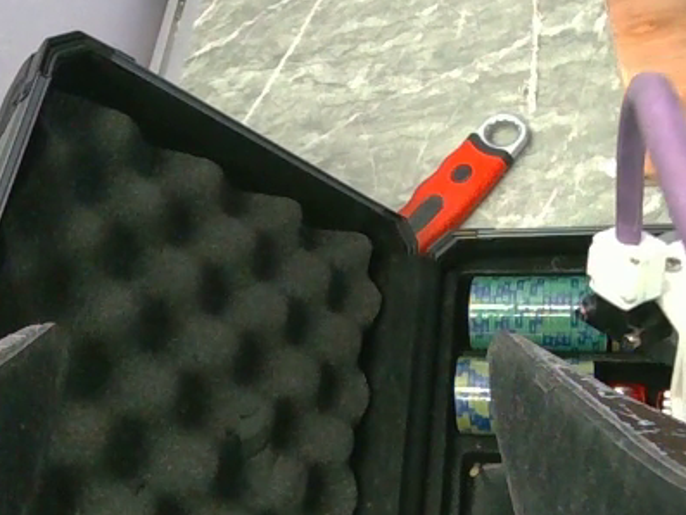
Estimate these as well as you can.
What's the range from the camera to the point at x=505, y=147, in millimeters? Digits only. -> 473
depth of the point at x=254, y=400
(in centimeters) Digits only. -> 33.3
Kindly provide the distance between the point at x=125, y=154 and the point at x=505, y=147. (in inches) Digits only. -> 9.9
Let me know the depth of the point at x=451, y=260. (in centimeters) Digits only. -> 41.0
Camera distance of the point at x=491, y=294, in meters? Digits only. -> 0.392
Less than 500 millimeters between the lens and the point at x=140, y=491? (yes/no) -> Yes
